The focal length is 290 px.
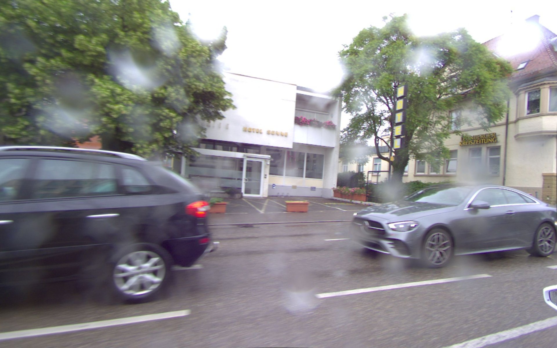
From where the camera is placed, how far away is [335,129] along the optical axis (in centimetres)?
1951

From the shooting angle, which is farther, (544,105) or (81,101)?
(544,105)

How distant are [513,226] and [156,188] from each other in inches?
256

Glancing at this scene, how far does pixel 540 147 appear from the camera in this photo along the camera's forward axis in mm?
18114

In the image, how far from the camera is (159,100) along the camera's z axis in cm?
1068

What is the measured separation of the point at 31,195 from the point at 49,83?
7.70 metres

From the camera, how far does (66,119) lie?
9.06m

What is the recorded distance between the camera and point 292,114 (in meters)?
18.4

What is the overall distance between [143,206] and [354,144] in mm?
23780

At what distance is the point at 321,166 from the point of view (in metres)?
20.8

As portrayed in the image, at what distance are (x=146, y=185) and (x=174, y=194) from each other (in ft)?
2.58

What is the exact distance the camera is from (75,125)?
31.3 ft

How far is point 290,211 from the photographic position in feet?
39.1

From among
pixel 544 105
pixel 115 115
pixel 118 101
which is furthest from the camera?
pixel 544 105

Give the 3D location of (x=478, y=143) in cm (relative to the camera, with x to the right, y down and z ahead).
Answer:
(1520, -243, 2195)

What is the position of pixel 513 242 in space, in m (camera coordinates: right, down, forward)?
(4.58, 1.26, 5.63)

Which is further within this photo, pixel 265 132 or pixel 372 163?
pixel 372 163

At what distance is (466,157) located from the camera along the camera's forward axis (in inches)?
901

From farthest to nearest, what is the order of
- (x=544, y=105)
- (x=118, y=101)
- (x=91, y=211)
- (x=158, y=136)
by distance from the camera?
(x=544, y=105)
(x=158, y=136)
(x=118, y=101)
(x=91, y=211)

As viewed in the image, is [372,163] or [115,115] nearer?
[115,115]

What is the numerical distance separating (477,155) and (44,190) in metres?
26.1

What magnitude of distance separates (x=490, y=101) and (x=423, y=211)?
1563 centimetres

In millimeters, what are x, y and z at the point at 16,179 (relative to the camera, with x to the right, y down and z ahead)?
(-3001, 35, 3241)
